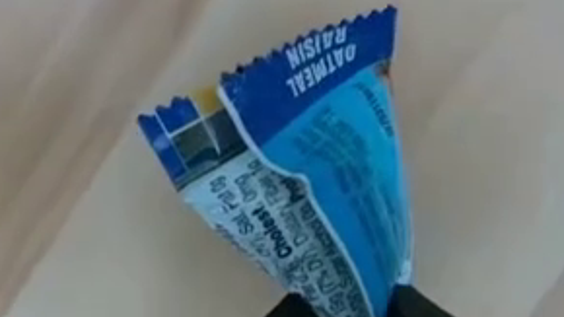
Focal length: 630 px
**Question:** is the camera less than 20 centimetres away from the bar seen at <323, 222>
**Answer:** Yes.

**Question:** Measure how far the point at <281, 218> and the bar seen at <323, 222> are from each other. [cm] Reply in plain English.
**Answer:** The Euclidean distance from the point at <281, 218> to the bar seen at <323, 222> measures 0.6 centimetres.

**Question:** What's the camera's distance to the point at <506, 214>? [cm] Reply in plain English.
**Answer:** The distance between the camera and the point at <506, 214> comes out to 12.3 centimetres.

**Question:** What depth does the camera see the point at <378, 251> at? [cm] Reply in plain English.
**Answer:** The picture puts the point at <378, 251> at a depth of 9.4 centimetres.

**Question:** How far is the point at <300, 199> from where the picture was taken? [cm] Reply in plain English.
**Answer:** The z-distance from the camera to the point at <300, 199> is 9.0 centimetres.

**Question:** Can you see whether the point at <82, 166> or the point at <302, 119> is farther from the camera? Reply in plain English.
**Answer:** Of the pair the point at <82, 166> and the point at <302, 119>, the one farther out is the point at <82, 166>.

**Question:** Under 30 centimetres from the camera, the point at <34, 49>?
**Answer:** Yes.

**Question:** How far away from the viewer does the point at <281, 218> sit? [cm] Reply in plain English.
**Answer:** The distance from the camera to the point at <281, 218> is 9.0 centimetres.

